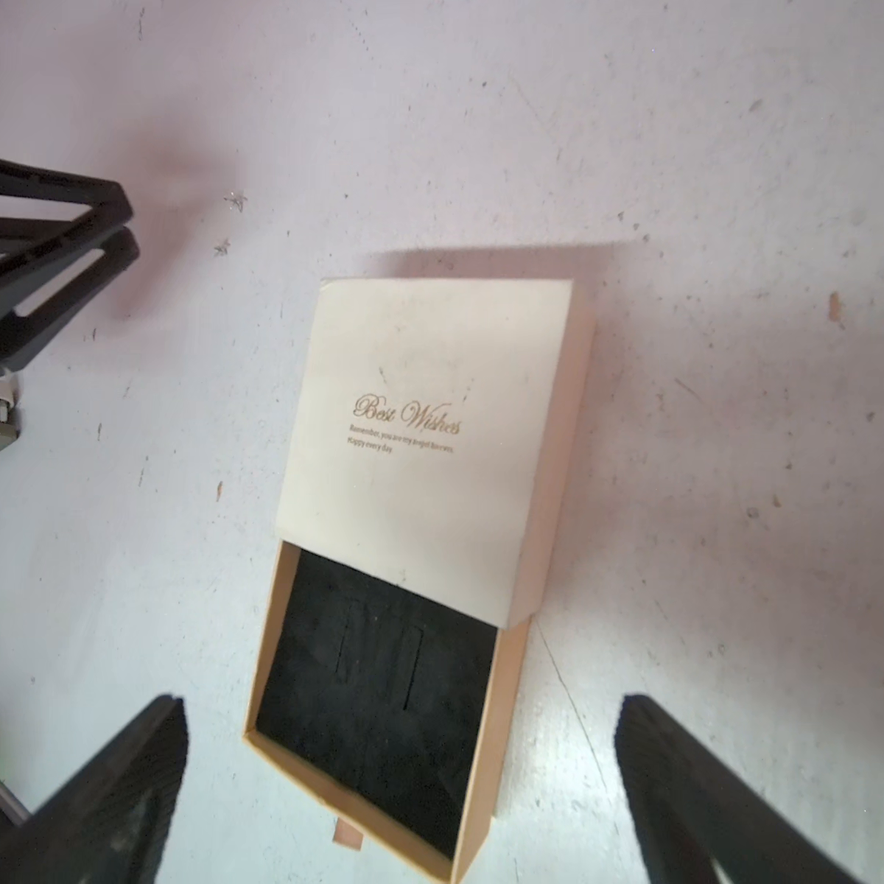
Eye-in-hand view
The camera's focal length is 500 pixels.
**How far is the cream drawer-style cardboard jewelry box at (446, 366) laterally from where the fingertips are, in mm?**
Right by 13 millimetres.

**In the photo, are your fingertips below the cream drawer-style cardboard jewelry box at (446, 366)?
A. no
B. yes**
B. yes

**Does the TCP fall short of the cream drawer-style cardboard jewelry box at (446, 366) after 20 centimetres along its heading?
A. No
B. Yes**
A. No

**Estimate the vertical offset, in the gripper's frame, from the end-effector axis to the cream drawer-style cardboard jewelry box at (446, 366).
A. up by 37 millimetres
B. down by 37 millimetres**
A. up by 37 millimetres

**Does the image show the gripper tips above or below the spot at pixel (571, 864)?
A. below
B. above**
B. above

